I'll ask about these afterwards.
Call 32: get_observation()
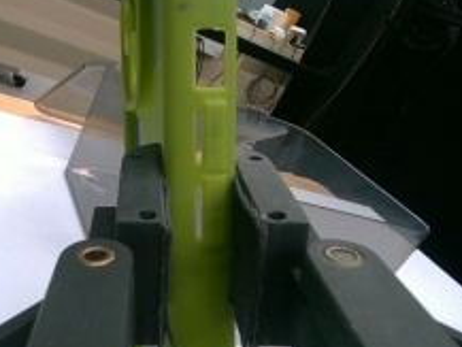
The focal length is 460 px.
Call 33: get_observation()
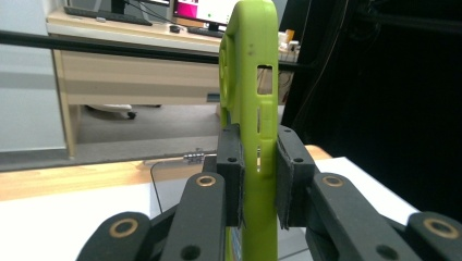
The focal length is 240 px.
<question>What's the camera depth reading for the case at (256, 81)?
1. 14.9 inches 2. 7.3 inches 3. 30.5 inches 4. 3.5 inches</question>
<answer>4</answer>
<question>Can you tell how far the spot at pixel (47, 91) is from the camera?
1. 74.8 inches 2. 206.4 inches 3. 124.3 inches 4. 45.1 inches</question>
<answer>4</answer>
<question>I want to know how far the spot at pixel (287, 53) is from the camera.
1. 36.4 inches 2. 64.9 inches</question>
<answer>2</answer>
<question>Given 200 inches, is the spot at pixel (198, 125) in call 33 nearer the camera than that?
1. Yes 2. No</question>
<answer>1</answer>
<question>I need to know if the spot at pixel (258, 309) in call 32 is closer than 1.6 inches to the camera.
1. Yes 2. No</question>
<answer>2</answer>
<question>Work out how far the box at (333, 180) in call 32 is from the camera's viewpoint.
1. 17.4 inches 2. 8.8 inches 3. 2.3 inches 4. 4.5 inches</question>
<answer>1</answer>
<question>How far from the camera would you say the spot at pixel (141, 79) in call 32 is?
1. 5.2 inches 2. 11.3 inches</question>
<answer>1</answer>
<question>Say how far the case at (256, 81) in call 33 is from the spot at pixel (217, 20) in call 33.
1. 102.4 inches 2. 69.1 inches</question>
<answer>2</answer>
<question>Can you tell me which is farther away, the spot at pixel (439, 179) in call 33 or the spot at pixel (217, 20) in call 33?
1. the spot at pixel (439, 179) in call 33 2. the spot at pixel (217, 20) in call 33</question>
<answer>2</answer>
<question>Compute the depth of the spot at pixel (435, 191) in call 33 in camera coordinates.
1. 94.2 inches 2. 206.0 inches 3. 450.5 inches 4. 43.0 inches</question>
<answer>4</answer>
